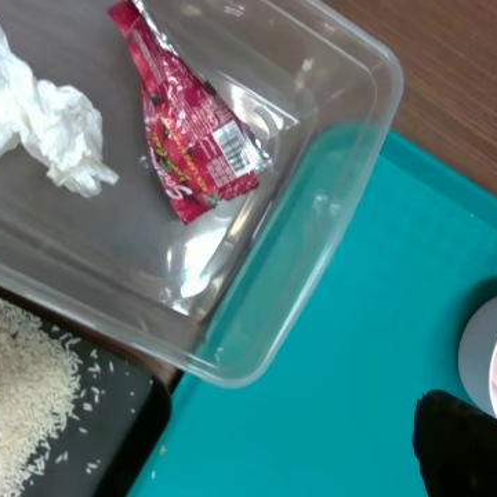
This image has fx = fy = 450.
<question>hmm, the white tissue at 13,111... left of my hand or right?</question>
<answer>It's left for the white tissue at 13,111.</answer>
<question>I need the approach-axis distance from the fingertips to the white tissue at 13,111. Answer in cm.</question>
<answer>That'd be 17.6 centimetres.</answer>
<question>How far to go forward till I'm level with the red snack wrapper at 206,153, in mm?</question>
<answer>210 millimetres more.</answer>
